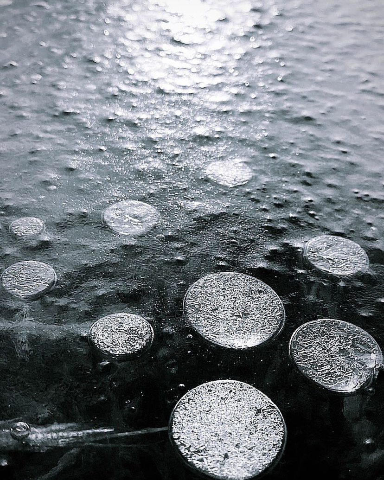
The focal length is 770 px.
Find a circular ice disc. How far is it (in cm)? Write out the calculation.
Position in the image: (234, 310)
Endpoints: (184, 299), (283, 320)
Apparent size = sqrt((283 - 184)**2 + (320 - 299)**2) = 101 px
Real size ~ 9.8 cm
Depth = focal length * real size / apparent size = 770 * 9.8 / 101 = 74.7 cm
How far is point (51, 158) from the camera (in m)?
0.91
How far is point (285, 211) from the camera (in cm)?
87.3
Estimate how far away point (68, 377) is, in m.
0.69
